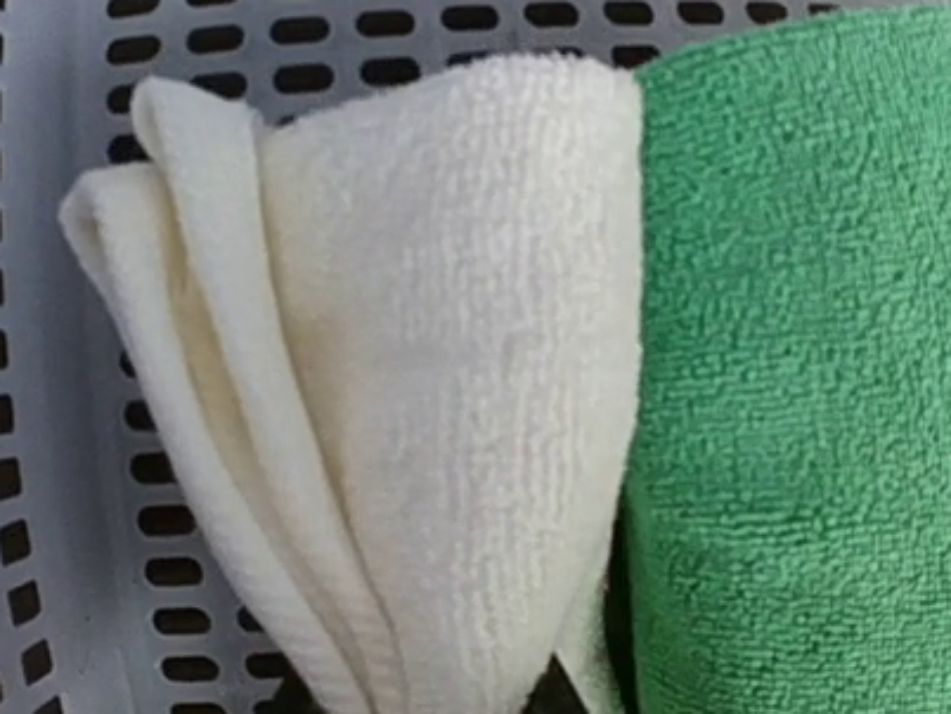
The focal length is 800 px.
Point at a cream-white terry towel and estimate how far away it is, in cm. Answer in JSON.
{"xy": [374, 299], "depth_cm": 8.3}
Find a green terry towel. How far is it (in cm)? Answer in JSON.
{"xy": [857, 495], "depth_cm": 7.7}
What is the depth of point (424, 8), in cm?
14.8
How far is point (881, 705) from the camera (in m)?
0.072
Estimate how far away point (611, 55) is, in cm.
15.0
